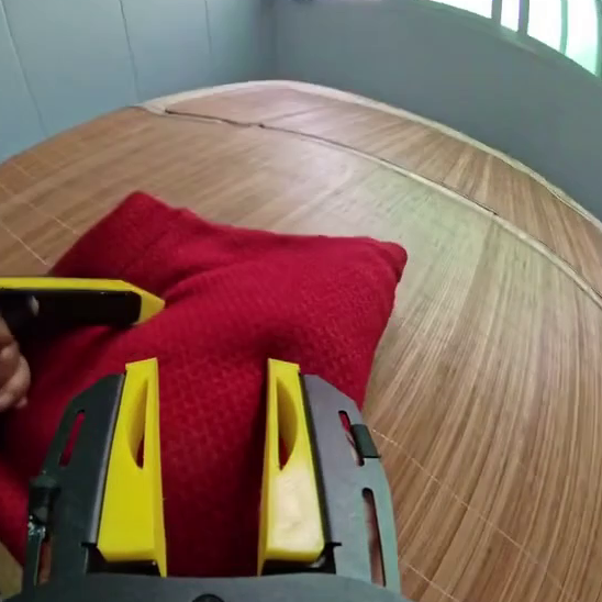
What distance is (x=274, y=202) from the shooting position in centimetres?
49.9

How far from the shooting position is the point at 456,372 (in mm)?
321

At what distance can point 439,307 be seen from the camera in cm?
38.9

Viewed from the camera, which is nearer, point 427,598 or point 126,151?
point 427,598

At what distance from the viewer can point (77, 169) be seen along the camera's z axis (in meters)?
0.579

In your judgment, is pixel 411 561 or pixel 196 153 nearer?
pixel 411 561

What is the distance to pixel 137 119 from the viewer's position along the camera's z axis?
88.3 centimetres

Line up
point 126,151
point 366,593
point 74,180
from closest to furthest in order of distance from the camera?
point 366,593, point 74,180, point 126,151

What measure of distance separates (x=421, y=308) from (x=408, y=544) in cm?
26.4

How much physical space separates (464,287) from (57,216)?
26.24 inches

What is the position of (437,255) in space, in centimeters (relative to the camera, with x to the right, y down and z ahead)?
(21.3, -7.7, 47.1)

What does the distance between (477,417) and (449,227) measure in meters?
0.366

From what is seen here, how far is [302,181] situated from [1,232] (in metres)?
0.578

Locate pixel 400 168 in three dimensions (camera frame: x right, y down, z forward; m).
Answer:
(0.244, -0.315, 0.710)

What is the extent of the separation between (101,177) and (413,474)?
0.729m

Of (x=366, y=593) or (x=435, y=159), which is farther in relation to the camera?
(x=435, y=159)

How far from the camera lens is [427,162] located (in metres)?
0.801

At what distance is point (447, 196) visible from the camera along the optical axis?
65.0cm

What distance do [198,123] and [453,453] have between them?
0.976 m

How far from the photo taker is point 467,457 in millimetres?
255

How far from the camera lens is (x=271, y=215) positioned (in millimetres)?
470

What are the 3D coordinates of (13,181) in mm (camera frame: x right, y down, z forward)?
(-708, -382, 556)

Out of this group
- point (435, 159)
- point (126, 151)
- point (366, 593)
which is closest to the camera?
point (366, 593)
